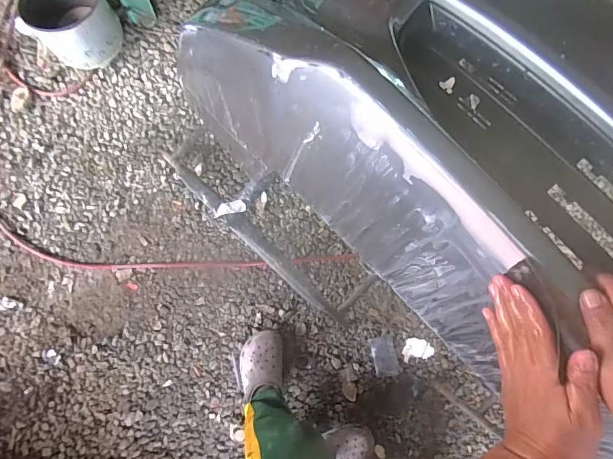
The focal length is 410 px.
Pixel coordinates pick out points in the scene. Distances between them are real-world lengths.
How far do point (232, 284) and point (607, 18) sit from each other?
3.426 ft

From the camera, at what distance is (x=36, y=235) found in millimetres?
1255

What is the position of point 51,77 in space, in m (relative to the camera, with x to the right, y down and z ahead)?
(-0.855, -0.509, 1.390)

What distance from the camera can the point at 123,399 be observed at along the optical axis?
1.164 metres

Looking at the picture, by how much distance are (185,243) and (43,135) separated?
1.973 feet

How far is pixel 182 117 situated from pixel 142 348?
0.742 metres

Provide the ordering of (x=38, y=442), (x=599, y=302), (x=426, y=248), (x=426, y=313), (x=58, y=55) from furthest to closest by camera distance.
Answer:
(x=58, y=55) → (x=38, y=442) → (x=426, y=313) → (x=426, y=248) → (x=599, y=302)

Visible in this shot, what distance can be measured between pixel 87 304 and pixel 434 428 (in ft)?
3.592

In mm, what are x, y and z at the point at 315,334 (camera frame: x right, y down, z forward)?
(29, 320, 1232)

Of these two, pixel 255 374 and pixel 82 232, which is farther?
pixel 82 232

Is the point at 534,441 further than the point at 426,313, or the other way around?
the point at 426,313

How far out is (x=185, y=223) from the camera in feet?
4.223

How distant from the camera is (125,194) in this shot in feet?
4.312

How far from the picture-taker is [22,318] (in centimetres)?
120.3

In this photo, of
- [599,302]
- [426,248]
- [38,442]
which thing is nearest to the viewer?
[599,302]

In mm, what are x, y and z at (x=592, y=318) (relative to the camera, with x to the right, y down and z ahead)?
(252, 78, 360)

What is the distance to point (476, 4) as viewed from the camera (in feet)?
1.645

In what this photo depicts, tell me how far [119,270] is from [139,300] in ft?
0.381

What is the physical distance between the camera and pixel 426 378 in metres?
1.227

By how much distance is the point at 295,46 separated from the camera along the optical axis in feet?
1.498

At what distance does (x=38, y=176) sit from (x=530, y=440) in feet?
4.825

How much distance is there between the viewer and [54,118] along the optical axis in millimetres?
1362
